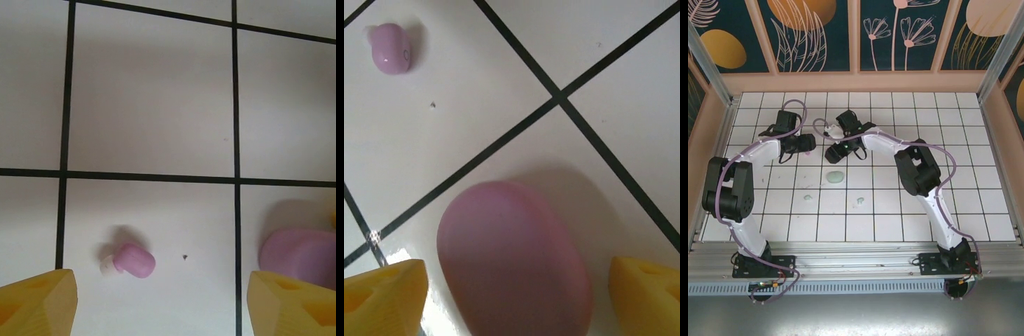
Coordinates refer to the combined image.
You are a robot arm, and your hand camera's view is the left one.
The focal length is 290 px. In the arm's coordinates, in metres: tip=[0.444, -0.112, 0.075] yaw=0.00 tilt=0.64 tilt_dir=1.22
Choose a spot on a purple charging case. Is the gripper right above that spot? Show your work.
Purple charging case: at (316, 261)
Where the gripper would land: (133, 259)
Offset right in the image ≈ 0.090 m
Offset up in the image ≈ -0.001 m
Image right, in the arm's axes = (cos(yaw), sin(yaw)) = (cos(0.00), sin(0.00)) = (1.000, 0.000)
Image up, in the arm's axes = (-sin(yaw), cos(yaw)) = (0.000, 1.000)
Move = offset right × image right + offset up × image up = 0.090 × (1.000, 0.000) + (-0.001) × (0.000, 1.000) = (0.090, -0.001) m
New position = tip + move = (0.444, -0.112) + (0.090, -0.001) = (0.534, -0.113) m
Distance to move = √(0.090² + (-0.001)²) = 0.090 m
Lined up (within 0.02 m)? 0.090 ≥ 0.02, so no
